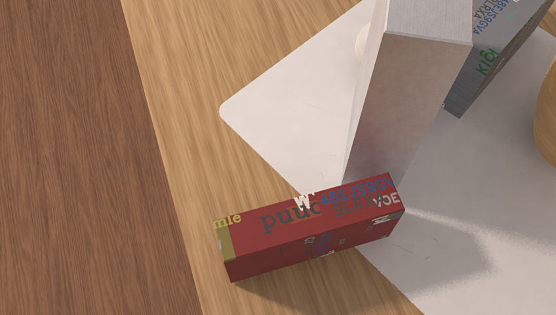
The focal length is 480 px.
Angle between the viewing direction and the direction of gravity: 28°
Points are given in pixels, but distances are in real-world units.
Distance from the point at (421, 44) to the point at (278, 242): 124 millimeters
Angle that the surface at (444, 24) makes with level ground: 0°
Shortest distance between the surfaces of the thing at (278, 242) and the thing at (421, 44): 5 millimeters
